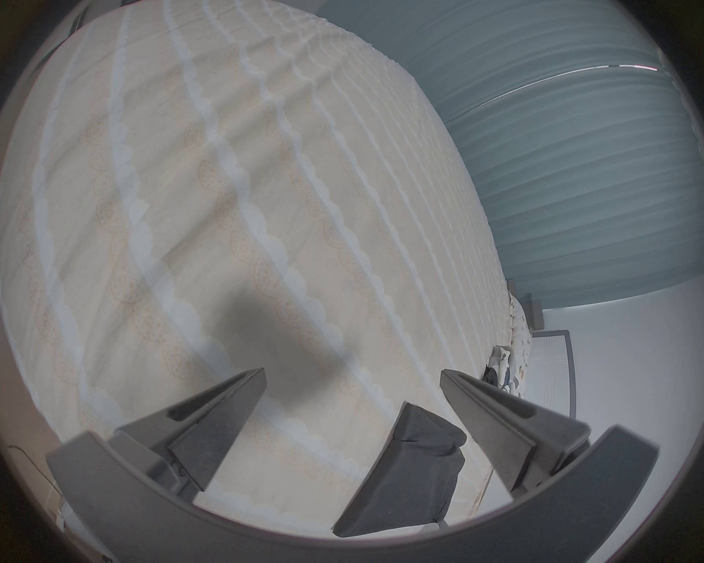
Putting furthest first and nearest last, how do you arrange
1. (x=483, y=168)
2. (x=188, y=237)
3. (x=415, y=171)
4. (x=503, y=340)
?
(x=483, y=168), (x=503, y=340), (x=415, y=171), (x=188, y=237)

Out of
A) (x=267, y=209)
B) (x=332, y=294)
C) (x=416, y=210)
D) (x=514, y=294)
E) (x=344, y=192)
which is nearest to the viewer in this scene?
(x=267, y=209)

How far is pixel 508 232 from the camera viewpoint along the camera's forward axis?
115.6 centimetres

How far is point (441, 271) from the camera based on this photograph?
328mm

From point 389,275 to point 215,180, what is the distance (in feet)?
0.639

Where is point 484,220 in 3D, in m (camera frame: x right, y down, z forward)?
(0.702, -0.326, 0.852)

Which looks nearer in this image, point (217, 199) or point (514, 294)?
point (217, 199)

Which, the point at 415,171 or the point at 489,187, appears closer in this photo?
the point at 415,171

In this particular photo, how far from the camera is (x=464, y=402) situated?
2.58 inches

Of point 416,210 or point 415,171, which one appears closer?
point 416,210

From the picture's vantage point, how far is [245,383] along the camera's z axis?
0.237ft

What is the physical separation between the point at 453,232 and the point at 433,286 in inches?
8.31

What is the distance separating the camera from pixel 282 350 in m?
0.130

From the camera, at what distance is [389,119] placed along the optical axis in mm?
311

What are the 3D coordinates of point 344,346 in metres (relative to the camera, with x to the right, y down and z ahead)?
(-0.007, 0.059, 0.167)

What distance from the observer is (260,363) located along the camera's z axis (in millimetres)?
118

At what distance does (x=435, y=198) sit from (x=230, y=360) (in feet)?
1.445

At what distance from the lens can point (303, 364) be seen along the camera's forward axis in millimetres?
140

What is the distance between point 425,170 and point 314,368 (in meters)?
0.438

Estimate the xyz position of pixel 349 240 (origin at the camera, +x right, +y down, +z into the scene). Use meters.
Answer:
(-0.002, -0.041, 0.190)

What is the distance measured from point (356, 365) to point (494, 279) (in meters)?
0.886

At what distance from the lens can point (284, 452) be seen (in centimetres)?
11.2

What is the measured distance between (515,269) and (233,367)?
187.3 centimetres
